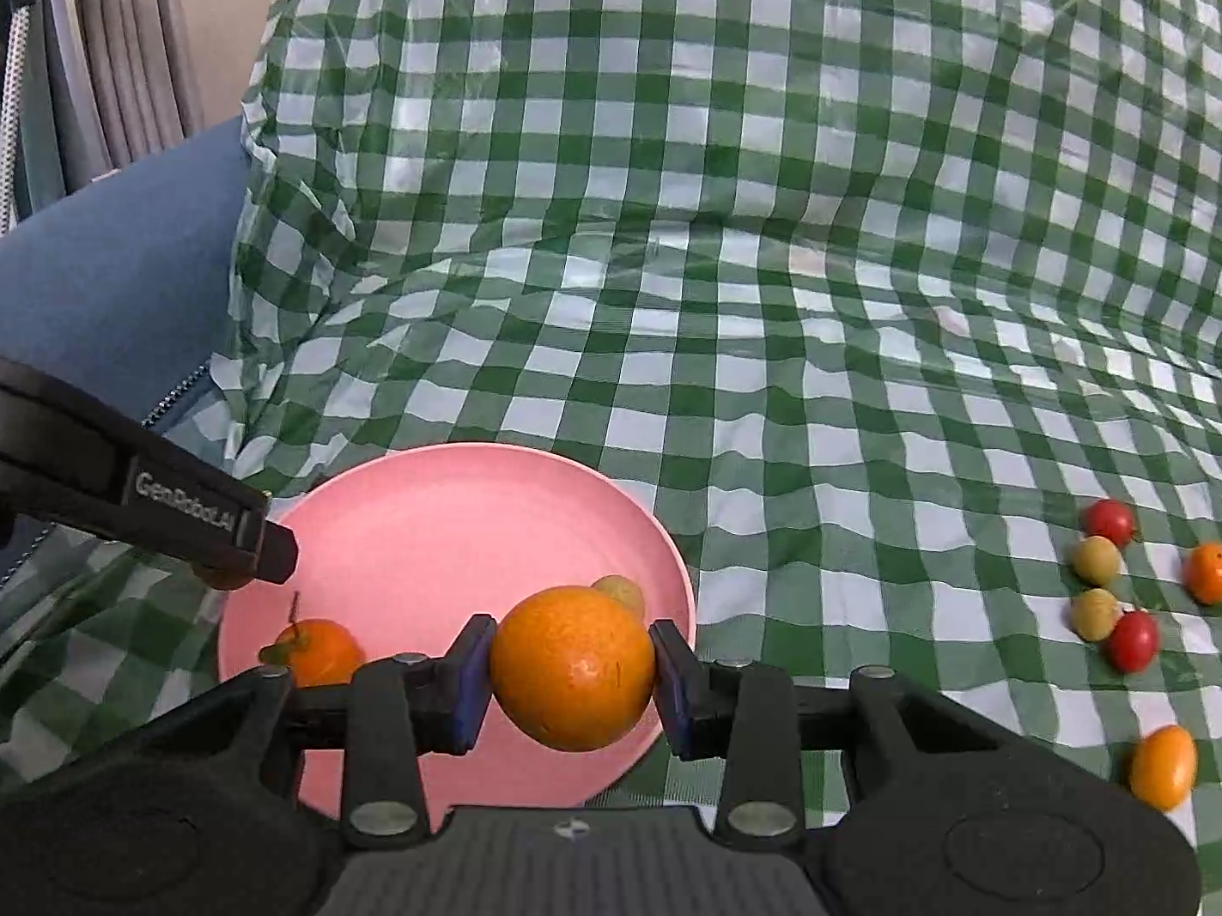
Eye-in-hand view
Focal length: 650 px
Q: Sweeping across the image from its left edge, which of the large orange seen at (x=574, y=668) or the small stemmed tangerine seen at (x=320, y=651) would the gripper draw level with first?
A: the small stemmed tangerine
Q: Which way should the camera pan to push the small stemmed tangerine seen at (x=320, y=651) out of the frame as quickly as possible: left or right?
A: right
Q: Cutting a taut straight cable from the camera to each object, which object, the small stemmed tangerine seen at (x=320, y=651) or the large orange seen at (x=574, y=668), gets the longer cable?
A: the small stemmed tangerine
